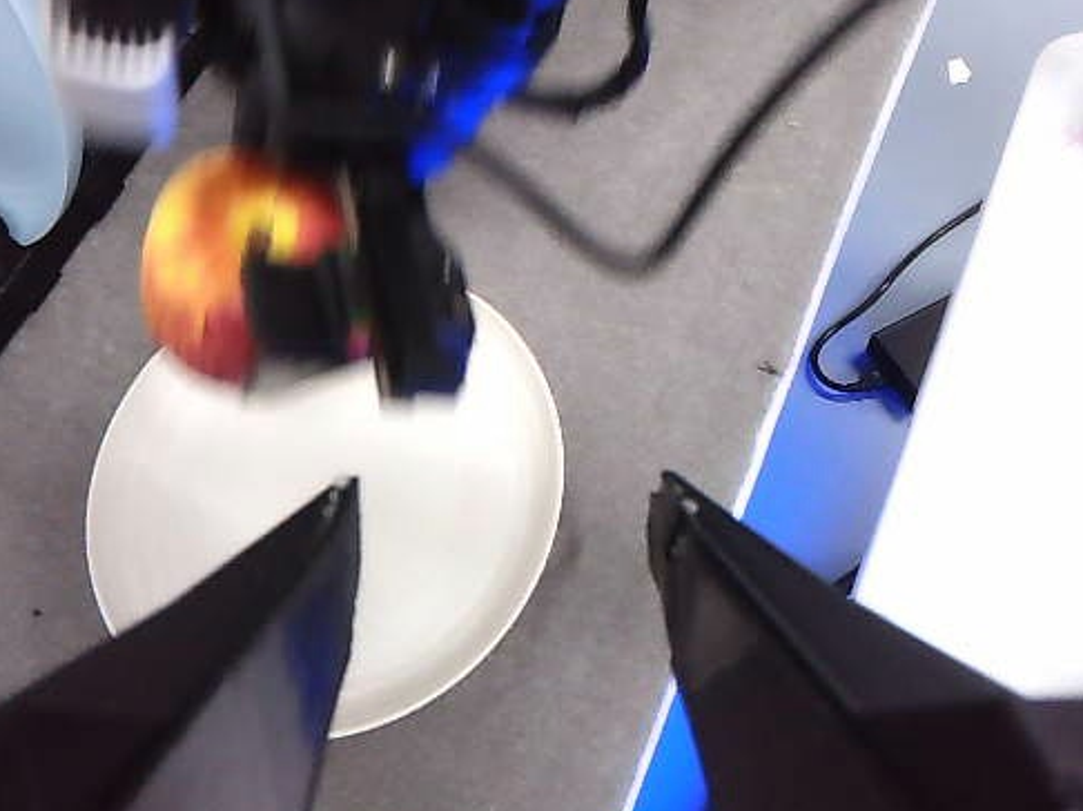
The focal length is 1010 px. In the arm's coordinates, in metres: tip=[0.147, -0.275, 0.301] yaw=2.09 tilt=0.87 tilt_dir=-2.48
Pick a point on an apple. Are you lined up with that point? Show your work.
Apple: at (223, 261)
Spot straight below the gripper: (649, 759)
Offset right in the image ≈ -0.077 m
Offset up in the image ≈ 0.087 m
Image right, in the arm's axes = (cos(yaw), sin(yaw)) = (cos(2.09), sin(2.09)) = (-0.496, 0.868)
Image up, in the arm's axes = (-sin(yaw), cos(yaw)) = (-0.868, -0.496)
Move = offset right * image right + offset up * image up = -0.077 * (-0.496, 0.868) + 0.087 * (-0.868, -0.496) = (-0.037, -0.110) m
New position = tip + move = (0.147, -0.275) + (-0.037, -0.110) = (0.110, -0.385) m
Length of the move = sqrt((-0.037)^2 + (-0.110)^2) = 0.116 m
Lined up (within 0.02 m)? 0.116 >= 0.02, so no
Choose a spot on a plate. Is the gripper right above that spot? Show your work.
Plate: at (424, 538)
Spot straight below the gripper: (649, 759)
Offset right in the image ≈ -0.084 m
Offset up in the image ≈ 0.083 m
Image right, in the arm's axes = (cos(yaw), sin(yaw)) = (cos(2.09), sin(2.09)) = (-0.496, 0.868)
Image up, in the arm's axes = (-sin(yaw), cos(yaw)) = (-0.868, -0.496)
Move = offset right * image right + offset up * image up = -0.084 * (-0.496, 0.868) + 0.083 * (-0.868, -0.496) = (-0.030, -0.114) m
New position = tip + move = (0.147, -0.275) + (-0.030, -0.114) = (0.117, -0.389) m
Length of the move = sqrt((-0.030)^2 + (-0.114)^2) = 0.118 m
Lined up (within 0.02 m)? 0.118 >= 0.02, so no
